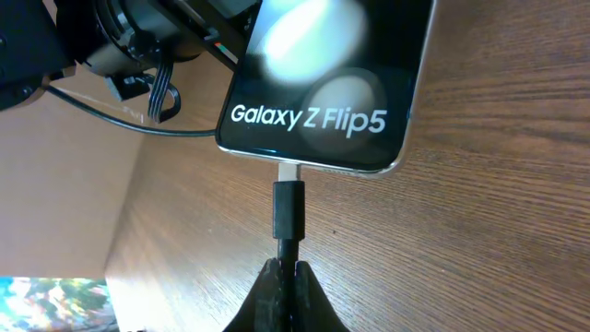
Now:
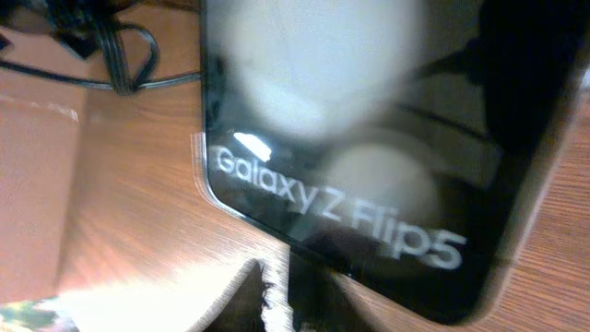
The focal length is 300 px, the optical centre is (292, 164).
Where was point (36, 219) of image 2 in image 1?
[98, 208]
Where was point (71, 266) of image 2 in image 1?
[118, 253]
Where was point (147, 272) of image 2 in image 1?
[175, 266]
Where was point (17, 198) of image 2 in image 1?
[86, 187]
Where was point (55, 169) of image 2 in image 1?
[120, 165]
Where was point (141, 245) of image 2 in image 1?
[175, 241]
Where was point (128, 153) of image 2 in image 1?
[178, 155]
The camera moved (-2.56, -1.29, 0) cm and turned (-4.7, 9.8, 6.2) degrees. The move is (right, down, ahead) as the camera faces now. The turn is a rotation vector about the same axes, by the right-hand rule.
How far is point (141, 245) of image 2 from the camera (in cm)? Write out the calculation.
Match in image 1: (175, 241)
Lens distortion: small
Without the rotation = (175, 241) rotated by (4.7, -9.8, -6.2) degrees = (123, 236)
Disparity in x = 123 - 141 = -18 px
Pixels from centre = 123 - 292 = -169 px
Depth = (focal length * move right - pixels from centre * move ahead) / disparity = (300 * (-2.56) - (-169) * 0) / (-18) = (-768 - 0) / (-18) = -768 / (-18) = 42.7 cm
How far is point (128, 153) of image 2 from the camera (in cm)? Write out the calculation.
Match in image 1: (178, 155)
Lens distortion: small
Without the rotation = (178, 155) rotated by (4.7, -9.8, -6.2) degrees = (112, 145)
Disparity in x = 112 - 128 = -16 px
Pixels from centre = 112 - 292 = -180 px
Depth = (focal length * move right - pixels from centre * move ahead) / disparity = (300 * (-2.56) - (-180) * 0) / (-16) = (-768 - 0) / (-16) = -768 / (-16) = 48.0 cm
